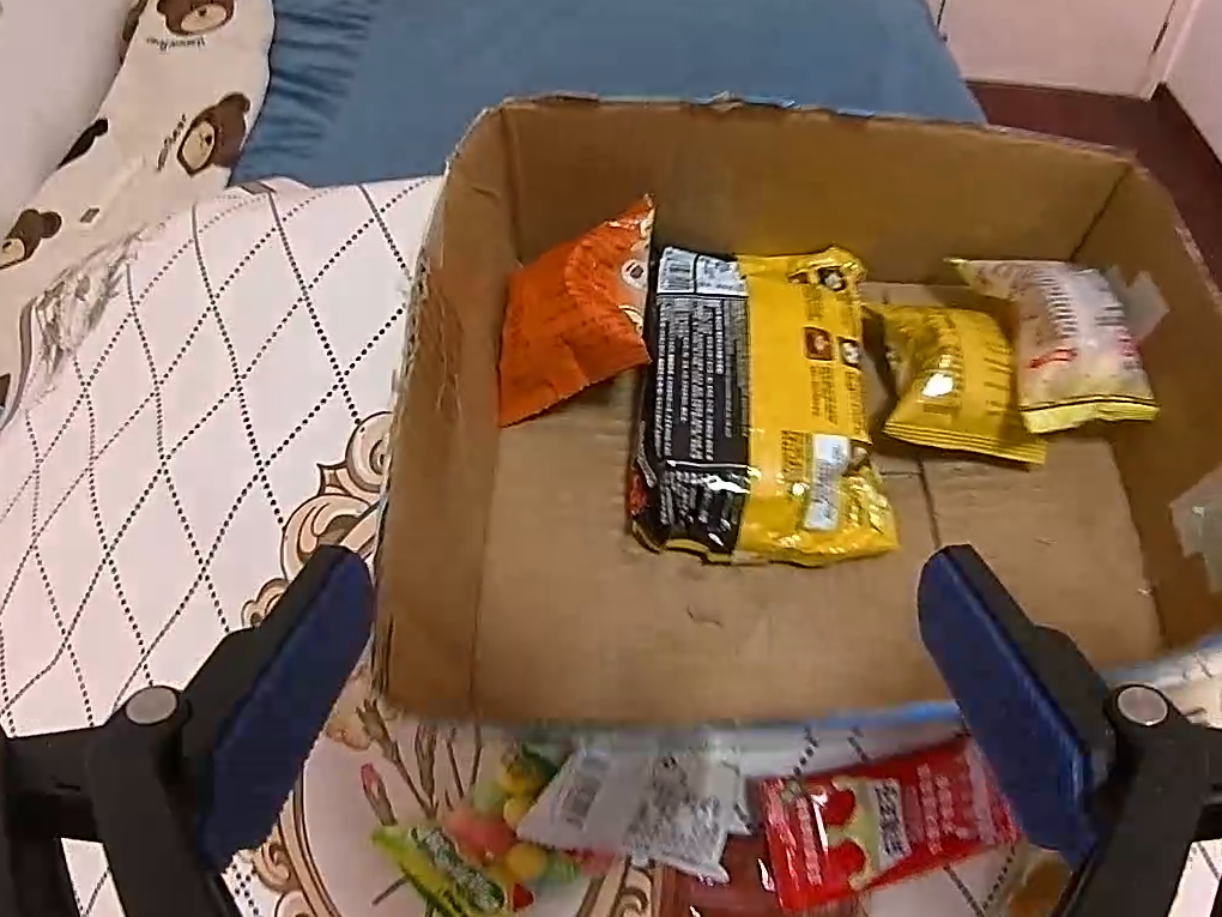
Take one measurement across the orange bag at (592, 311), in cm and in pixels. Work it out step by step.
True size ≈ 5.9 cm
Endpoints: (506, 309), (643, 313)
Size in the image = √((643 − 506)² + (313 − 309)²) = 137 px
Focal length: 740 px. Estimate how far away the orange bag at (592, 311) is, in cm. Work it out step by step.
Distance = focal length × true size / size in the image = 740 × 5.9 / 137 = 31.9 cm
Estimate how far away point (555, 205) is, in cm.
33.5
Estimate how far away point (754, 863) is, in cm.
22.9
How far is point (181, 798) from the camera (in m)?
0.054
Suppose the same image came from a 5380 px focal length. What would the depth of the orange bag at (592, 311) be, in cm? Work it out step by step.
Distance = focal length × true size / size in the image = 5380 × 5.9 / 137 = 231.7 cm
